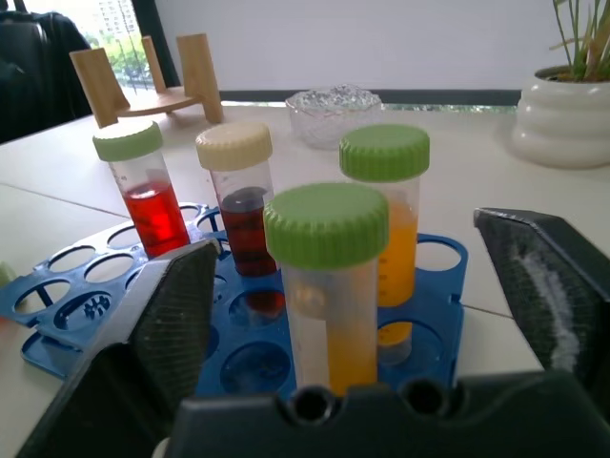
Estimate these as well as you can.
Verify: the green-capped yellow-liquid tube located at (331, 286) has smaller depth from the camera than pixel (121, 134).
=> yes
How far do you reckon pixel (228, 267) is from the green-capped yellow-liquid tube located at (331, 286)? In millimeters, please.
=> 125 mm
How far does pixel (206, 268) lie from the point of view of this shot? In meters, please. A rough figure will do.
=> 0.09 m
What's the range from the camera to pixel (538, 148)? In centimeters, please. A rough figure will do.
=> 36 cm
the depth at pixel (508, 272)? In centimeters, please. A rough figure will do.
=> 8 cm
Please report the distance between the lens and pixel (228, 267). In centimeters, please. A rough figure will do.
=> 21 cm
